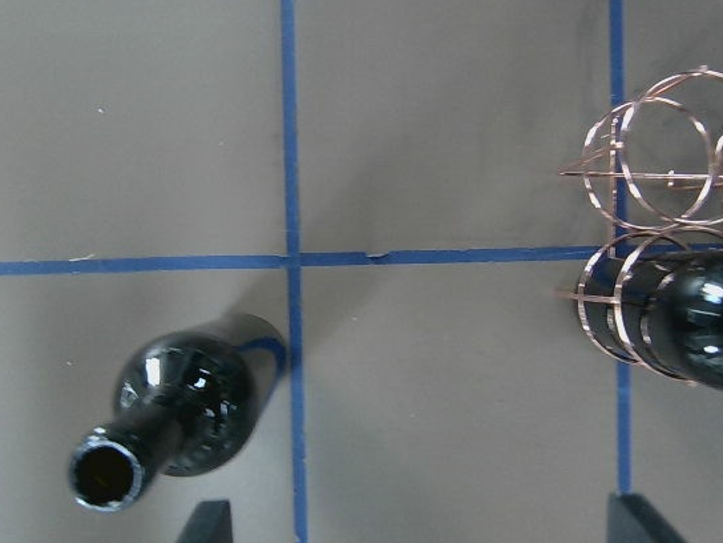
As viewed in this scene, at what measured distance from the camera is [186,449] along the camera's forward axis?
0.27 metres

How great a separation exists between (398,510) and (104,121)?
14.27 inches

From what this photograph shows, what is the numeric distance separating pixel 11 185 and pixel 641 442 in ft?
1.67

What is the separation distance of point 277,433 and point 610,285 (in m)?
0.26

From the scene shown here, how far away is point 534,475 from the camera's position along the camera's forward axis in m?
0.46

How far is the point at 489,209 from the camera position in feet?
1.50

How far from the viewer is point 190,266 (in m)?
0.46

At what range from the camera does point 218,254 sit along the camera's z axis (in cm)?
45.9

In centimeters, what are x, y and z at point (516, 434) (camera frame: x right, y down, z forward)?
(11.7, 12.3, 45.9)

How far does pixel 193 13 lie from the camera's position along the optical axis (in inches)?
17.91

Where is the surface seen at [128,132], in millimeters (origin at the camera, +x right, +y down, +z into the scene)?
(-172, -102, 457)

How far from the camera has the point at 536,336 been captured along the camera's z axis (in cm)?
45.7

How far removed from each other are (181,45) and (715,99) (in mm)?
397

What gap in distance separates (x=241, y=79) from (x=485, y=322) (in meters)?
0.26

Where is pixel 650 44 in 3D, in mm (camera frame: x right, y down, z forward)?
(214, -168, 451)

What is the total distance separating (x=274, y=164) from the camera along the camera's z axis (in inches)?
17.98

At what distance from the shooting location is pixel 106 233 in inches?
18.08

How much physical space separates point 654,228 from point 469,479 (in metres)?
0.23
